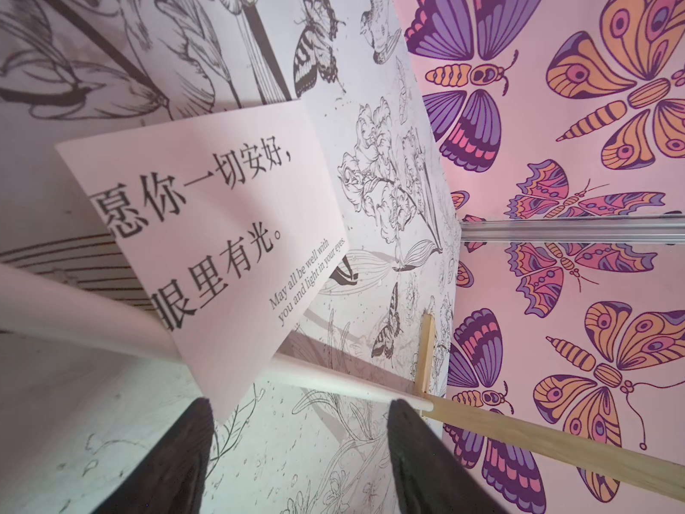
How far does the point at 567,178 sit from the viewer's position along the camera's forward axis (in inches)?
22.20

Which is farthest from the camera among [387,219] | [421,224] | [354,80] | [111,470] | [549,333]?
[549,333]

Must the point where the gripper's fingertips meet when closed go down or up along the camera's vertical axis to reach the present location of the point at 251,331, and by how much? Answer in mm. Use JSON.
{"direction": "up", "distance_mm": 18}

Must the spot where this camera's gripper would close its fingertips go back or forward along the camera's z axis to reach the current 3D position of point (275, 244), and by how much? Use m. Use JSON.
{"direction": "forward", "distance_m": 0.048}

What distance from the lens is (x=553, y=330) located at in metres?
0.630

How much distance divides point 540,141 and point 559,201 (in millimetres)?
178

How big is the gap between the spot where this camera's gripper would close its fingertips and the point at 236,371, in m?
0.034

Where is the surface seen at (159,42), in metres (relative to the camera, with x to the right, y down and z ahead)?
(-0.072, -0.079, 0.103)

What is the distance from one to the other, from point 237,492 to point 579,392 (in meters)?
0.646

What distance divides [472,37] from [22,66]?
0.437 m

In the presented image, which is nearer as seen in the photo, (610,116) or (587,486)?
(610,116)

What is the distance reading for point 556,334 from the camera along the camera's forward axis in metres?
0.626

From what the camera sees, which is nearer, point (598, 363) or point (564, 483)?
point (564, 483)

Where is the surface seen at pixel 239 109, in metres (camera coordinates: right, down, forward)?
(-0.050, -0.067, 0.133)

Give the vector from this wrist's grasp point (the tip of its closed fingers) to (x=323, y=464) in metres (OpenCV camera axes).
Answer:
(-0.003, 0.096, 0.123)

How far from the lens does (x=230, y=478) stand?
5.57 inches

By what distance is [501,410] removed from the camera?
61.1 centimetres

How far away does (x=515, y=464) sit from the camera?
574 mm

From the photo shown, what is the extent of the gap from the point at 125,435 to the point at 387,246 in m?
0.266

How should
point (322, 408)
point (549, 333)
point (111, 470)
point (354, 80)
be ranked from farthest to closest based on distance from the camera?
1. point (549, 333)
2. point (354, 80)
3. point (322, 408)
4. point (111, 470)

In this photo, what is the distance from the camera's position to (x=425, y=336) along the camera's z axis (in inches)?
17.20

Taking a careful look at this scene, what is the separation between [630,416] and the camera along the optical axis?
21.38 inches

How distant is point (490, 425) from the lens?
1.212 feet

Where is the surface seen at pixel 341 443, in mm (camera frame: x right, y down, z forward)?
(-3, 143, 241)

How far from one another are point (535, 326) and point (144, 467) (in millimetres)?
728

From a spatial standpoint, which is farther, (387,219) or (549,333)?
(549,333)

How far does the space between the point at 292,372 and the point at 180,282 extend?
0.078m
